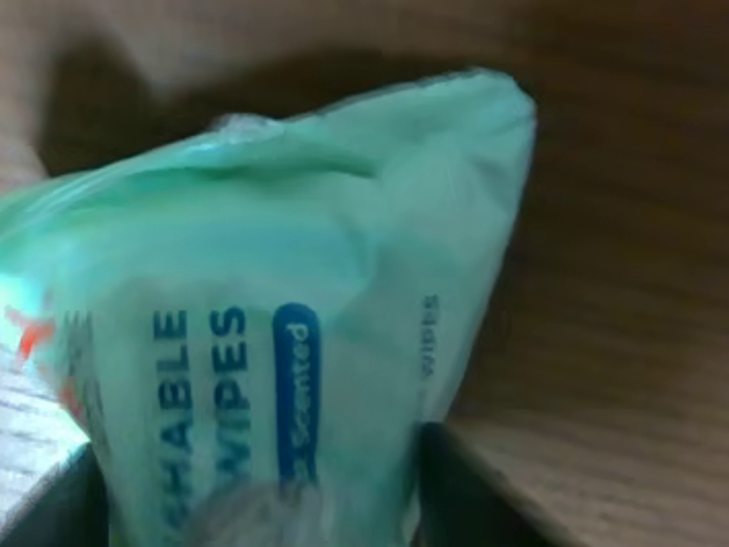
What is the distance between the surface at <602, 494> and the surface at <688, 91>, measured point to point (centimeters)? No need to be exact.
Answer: 6
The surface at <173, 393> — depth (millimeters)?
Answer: 75
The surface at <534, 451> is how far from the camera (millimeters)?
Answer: 111
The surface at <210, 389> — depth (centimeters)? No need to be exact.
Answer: 8
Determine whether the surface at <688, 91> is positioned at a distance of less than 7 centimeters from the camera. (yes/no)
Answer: No
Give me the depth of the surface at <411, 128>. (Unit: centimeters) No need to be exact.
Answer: 9
